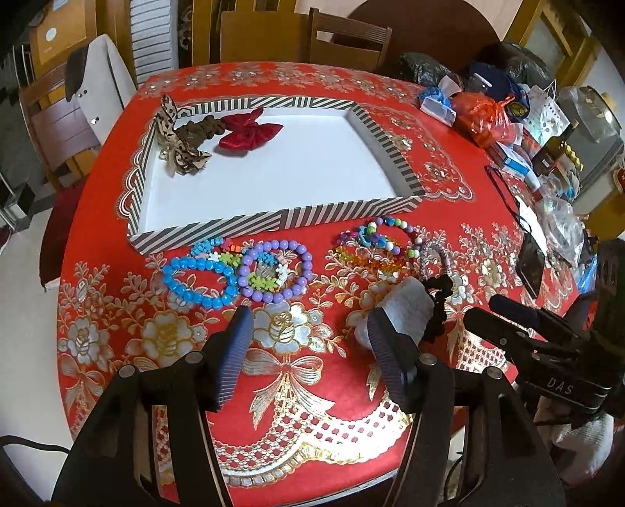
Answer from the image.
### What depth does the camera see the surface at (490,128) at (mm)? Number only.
432

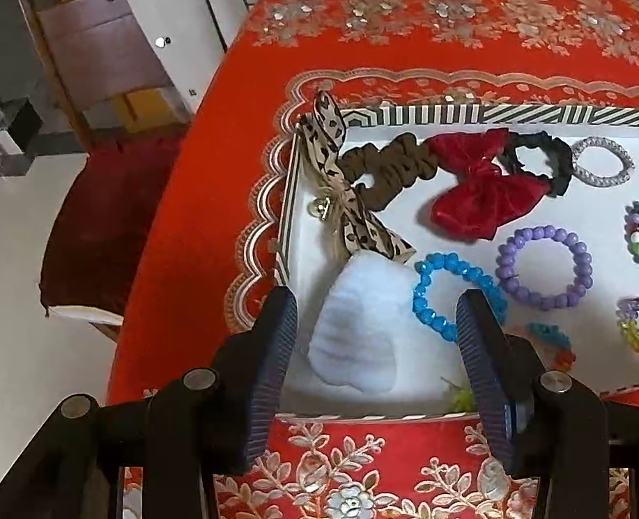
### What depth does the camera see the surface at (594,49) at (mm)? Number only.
376

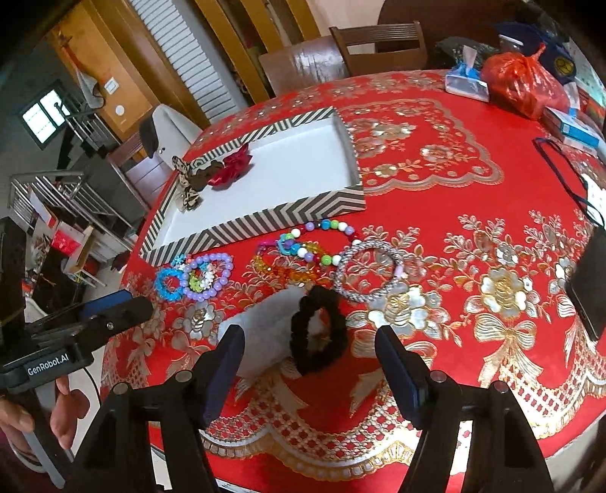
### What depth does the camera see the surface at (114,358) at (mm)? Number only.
260

